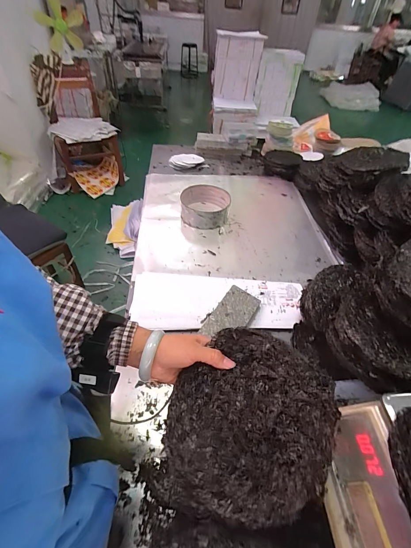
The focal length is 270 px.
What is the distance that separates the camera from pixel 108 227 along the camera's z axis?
6.689ft

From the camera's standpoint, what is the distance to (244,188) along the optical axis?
1277 millimetres

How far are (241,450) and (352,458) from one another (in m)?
0.205

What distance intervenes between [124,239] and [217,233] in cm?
101.1

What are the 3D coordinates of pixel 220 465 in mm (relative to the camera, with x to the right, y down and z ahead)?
(17, 219, 312)

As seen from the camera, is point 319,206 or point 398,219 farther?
point 319,206

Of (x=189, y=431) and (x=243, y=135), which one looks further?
(x=243, y=135)

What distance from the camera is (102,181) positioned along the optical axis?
231.6 centimetres

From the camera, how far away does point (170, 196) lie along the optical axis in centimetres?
119.9

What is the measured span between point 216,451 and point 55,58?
8.997 ft

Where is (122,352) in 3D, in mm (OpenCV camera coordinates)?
(-112, 106, 367)

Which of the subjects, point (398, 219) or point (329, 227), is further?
point (329, 227)

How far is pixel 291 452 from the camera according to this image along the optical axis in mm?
321

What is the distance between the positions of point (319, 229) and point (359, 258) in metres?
0.205

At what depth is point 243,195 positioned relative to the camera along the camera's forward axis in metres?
1.230

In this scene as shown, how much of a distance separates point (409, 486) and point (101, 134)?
2.403 m

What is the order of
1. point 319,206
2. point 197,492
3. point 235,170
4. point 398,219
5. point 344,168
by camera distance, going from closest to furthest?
point 197,492 → point 398,219 → point 344,168 → point 319,206 → point 235,170

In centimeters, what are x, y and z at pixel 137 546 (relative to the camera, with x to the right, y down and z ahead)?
(-12.0, 47.8, 47.9)

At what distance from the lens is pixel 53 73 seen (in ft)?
6.591

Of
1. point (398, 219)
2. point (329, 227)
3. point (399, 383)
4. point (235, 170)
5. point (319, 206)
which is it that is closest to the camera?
point (399, 383)

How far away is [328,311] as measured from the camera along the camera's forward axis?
0.670 m

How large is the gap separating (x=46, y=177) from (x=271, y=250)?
1976 millimetres

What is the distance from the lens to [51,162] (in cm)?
213.9
